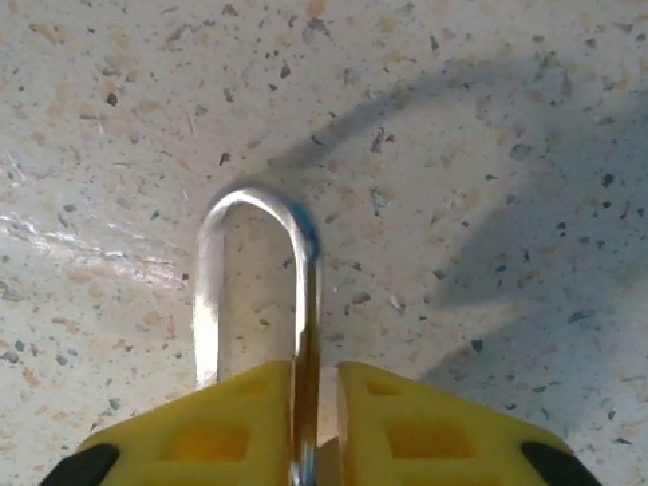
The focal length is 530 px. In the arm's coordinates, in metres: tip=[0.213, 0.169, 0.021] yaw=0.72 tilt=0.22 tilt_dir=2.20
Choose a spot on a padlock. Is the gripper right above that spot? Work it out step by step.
Padlock: pixel (304, 256)
Spot straight below the gripper: (315, 369)
Gap right in the image ≈ -0.001 m
Gap up in the image ≈ 0.021 m
Image right, in the arm's axes = (cos(yaw), sin(yaw)) = (cos(0.72), sin(0.72)) = (0.752, 0.659)
Image up, in the arm's axes = (-sin(yaw), cos(yaw)) = (-0.659, 0.752)
Move = gap right × image right + gap up × image up = -0.001 × (0.752, 0.659) + 0.021 × (-0.659, 0.752) = (-0.015, 0.015) m
Goal = tip + move = (0.213, 0.169) + (-0.015, 0.015) = (0.198, 0.184) m
Distance to move = √((-0.015)² + 0.015²) = 0.021 m
Lined up (within 0.02 m)? 0.021 ≥ 0.02, so no
